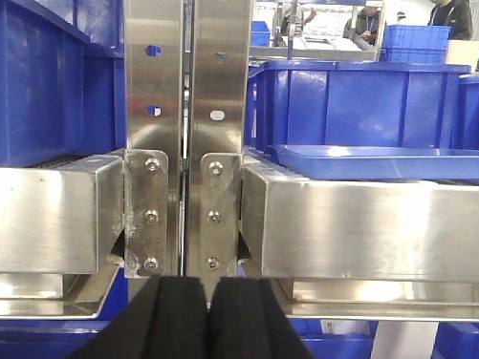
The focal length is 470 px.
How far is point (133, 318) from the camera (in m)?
0.093
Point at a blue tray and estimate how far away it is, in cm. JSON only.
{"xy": [321, 162], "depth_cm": 52.5}
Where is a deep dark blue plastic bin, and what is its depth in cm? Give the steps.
Pixel: (366, 104)
Edge pixels: (256, 106), (456, 102)
Apparent size = sqrt((456 - 256)^2 + (106 - 102)^2) = 200 px
Actual size ≈ 34.2 cm
Depth = focal length * actual size / apparent size = 470 * 34.2 / 200 = 80.4 cm
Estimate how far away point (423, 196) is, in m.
0.316
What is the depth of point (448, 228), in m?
0.322
